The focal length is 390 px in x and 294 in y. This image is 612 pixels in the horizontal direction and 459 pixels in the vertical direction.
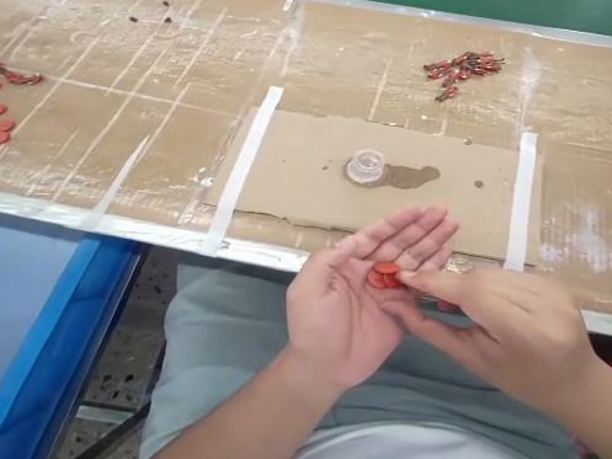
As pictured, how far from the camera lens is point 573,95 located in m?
0.375

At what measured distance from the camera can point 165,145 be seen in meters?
0.383

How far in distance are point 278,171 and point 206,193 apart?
2.85 inches

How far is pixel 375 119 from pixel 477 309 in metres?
0.255

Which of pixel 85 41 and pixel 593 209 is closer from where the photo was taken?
pixel 593 209

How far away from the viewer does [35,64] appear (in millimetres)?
416

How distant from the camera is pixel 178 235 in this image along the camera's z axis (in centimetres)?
36.8

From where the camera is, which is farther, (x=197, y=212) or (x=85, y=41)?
(x=85, y=41)

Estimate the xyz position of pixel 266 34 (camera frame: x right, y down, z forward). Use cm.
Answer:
(-4.8, -30.2, 40.4)

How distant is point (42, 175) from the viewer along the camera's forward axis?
1.275 feet

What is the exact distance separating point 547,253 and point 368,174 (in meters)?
0.184

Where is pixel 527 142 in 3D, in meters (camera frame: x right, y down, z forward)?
(0.226, -0.116, 0.364)

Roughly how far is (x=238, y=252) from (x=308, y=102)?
0.211 meters

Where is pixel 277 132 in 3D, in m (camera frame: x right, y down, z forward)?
(-0.029, -0.129, 0.373)

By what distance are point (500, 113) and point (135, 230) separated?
0.394 m

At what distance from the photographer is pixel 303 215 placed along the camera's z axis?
35.4 centimetres

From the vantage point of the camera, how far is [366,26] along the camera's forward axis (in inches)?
15.73

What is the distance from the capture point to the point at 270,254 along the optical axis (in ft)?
1.177

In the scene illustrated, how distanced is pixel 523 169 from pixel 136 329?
1120 mm

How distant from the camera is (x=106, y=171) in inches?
15.10
